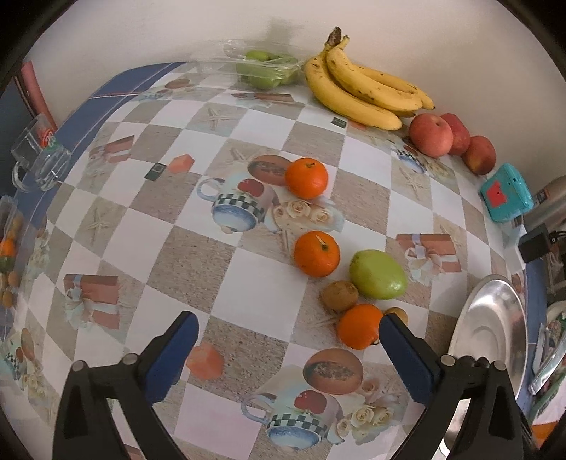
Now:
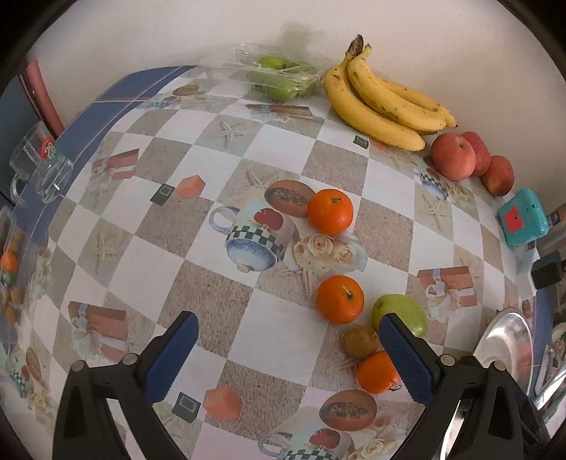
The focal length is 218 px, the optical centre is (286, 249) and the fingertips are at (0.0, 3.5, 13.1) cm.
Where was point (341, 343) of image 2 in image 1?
[321, 300]
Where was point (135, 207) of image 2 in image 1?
[130, 185]
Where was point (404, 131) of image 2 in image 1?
[380, 111]
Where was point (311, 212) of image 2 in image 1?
[289, 179]
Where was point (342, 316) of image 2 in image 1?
[318, 266]
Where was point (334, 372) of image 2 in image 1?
[315, 328]
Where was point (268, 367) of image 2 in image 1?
[249, 322]
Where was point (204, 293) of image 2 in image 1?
[190, 253]
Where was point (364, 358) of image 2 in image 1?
[343, 311]
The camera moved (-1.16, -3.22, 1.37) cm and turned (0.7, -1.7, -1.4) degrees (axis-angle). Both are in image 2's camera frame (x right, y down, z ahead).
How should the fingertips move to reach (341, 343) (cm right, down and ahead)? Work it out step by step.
Match in image 1: (321, 300)
Lens distortion: too large to triangulate
Depth ≈ 16.3 cm
Right of the camera ≈ 4.5 cm
Down from the camera ≈ 7.8 cm
From the fingertips = (right, down, depth) - fingertips = (4.5, 7.8, 16.3) - (0.0, 3.5, 13.1) = (4.5, 4.3, 3.2) cm
Between the fingers? no
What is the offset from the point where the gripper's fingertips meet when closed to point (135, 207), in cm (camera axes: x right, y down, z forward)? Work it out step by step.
Match in image 1: (130, 185)
Lens distortion: too large to triangulate
Depth ≈ 18.8 cm
Right of the camera ≈ -16.1 cm
Down from the camera ≈ -4.4 cm
From the fingertips = (right, down, depth) - fingertips = (-16.1, -4.4, 18.8) - (0.0, 3.5, 13.1) = (-16.1, -7.9, 5.7) cm
Between the fingers? no
